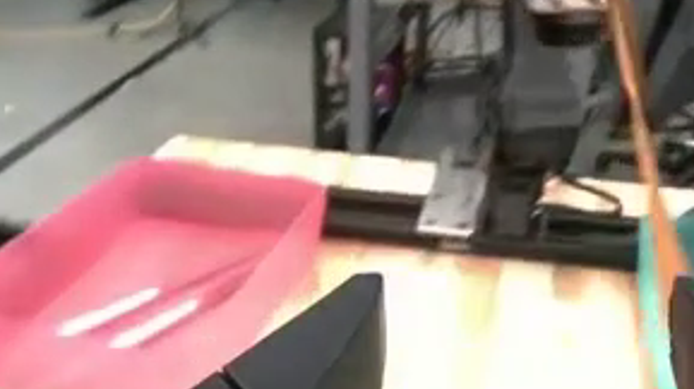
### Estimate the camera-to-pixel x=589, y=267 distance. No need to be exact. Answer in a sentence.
Pixel x=589, y=267 lies at roughly 68 cm from the camera.

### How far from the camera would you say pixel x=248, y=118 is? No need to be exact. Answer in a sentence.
Pixel x=248, y=118 sits 309 cm from the camera.

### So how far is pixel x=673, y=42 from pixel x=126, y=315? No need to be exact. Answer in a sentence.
Pixel x=673, y=42 and pixel x=126, y=315 sit about 47 cm from each other.

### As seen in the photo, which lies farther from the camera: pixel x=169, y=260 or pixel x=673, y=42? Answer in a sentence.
In this photo, of pixel x=169, y=260 and pixel x=673, y=42, the more distant one is pixel x=169, y=260.

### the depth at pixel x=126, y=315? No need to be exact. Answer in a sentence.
Pixel x=126, y=315 lies at roughly 62 cm from the camera.

